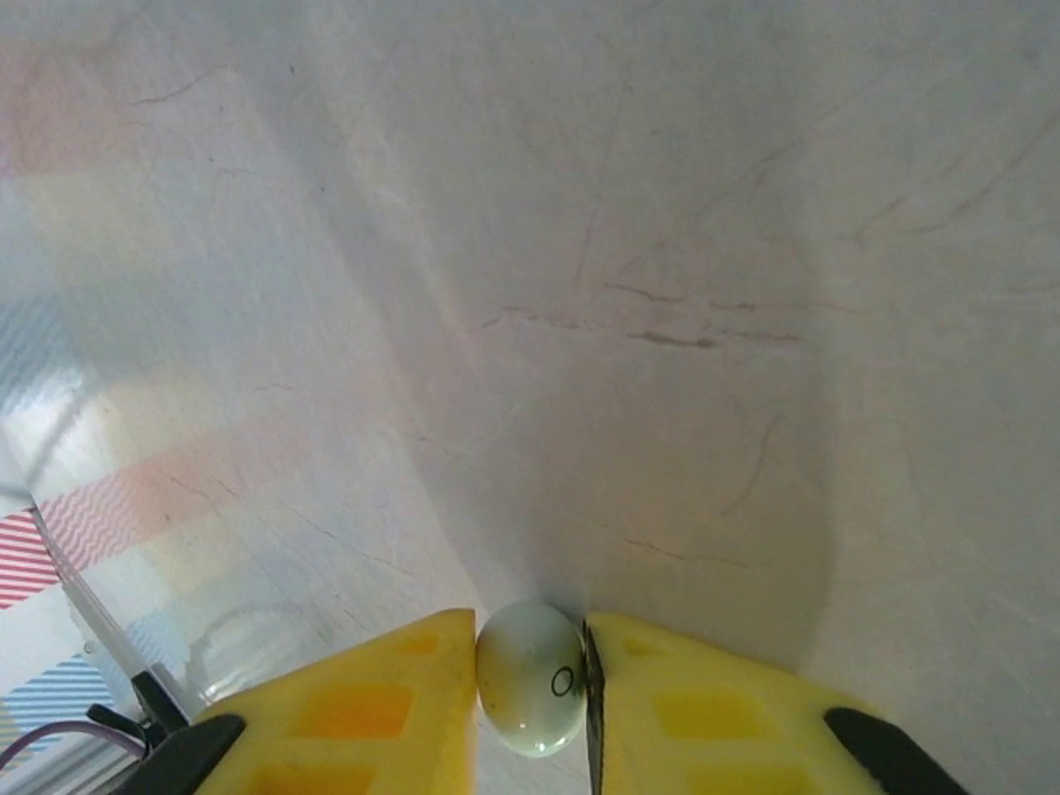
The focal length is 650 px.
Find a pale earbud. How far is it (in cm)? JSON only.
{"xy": [530, 699], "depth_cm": 8.6}
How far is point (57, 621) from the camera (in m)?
0.595
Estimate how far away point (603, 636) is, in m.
0.080
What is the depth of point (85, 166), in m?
0.159
